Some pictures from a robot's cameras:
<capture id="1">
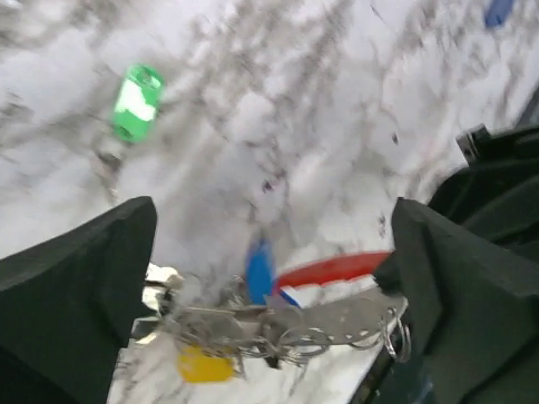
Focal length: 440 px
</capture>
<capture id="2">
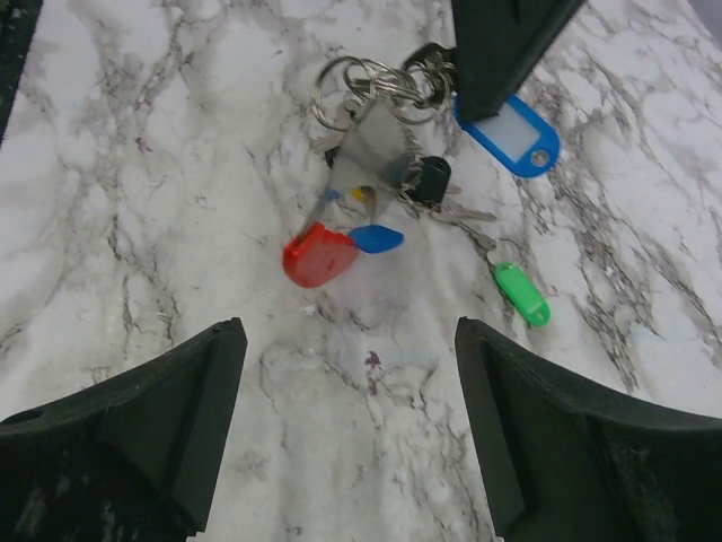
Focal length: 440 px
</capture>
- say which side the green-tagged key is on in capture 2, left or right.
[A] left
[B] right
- B
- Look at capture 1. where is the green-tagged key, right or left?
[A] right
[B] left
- B
